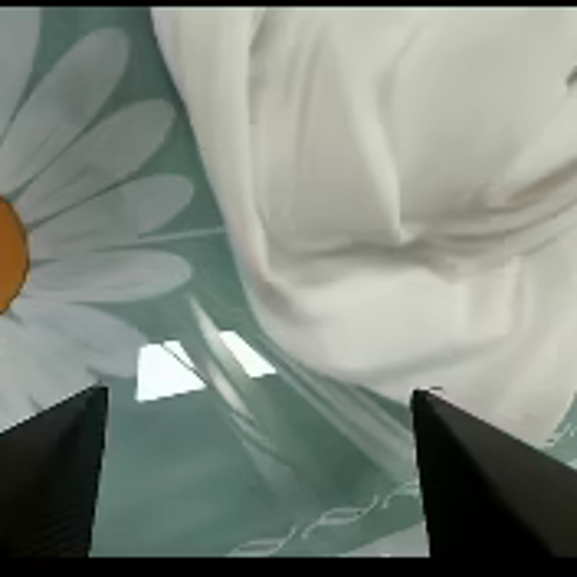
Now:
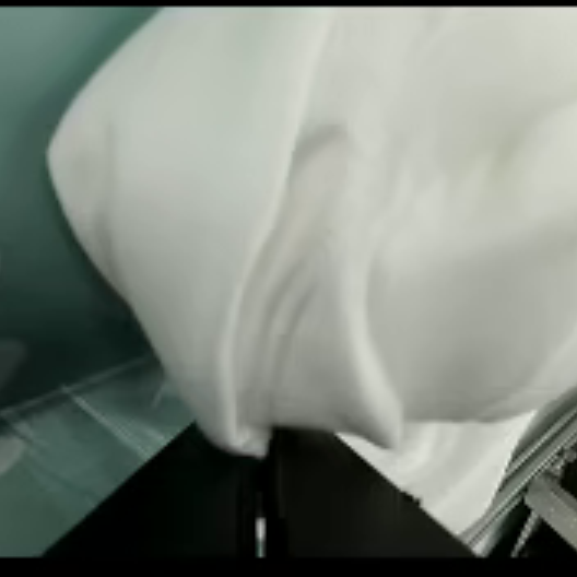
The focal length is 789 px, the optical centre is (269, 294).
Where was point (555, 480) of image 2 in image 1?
out of view
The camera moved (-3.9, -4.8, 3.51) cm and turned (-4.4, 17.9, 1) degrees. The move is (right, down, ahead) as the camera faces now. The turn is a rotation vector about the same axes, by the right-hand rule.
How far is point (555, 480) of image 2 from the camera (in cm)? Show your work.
In image 1: out of view, so can't triangulate
Depth ~ 49.5 cm
